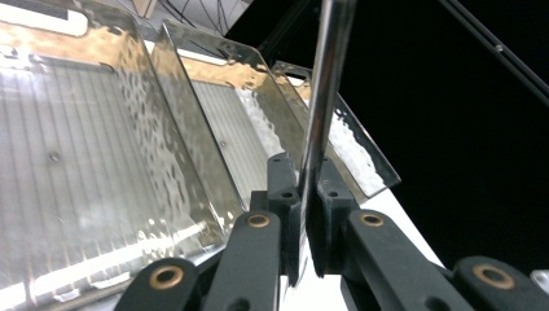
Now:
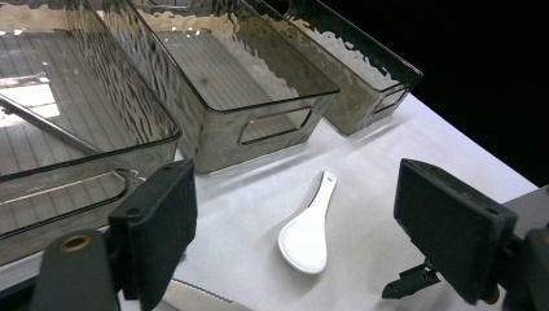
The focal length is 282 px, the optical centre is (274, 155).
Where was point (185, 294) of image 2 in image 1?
out of view
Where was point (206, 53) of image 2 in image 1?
[227, 111]
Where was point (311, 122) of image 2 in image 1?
hidden
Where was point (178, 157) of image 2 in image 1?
[192, 224]
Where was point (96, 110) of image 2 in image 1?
[129, 163]
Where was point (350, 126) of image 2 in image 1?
hidden
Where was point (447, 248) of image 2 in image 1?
on the gripper
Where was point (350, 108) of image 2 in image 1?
hidden
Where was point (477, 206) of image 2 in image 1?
on the gripper
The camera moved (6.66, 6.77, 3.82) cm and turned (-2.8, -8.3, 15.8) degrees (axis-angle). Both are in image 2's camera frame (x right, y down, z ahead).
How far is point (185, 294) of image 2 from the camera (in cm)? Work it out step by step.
Match in image 1: out of view, so can't triangulate
Estimated depth ≈ 18.2 cm
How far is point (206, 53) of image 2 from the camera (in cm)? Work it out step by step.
Match in image 1: (227, 111)
Lens distortion: small
With the camera's turn undone = (227, 111) rotated by (2.8, 8.3, -15.8) degrees = (256, 107)
Disparity in y = 107 - 53 = 54 px
Pixels from centre = 107 - 155 = -48 px
Depth = (focal length × move down - pixels from centre × move ahead) / disparity = (282 × 6.77 - (-48) × 3.82) / 54 = (1909.14 - (-183.36)) / 54 = 2092.5 / 54 = 38.8 cm
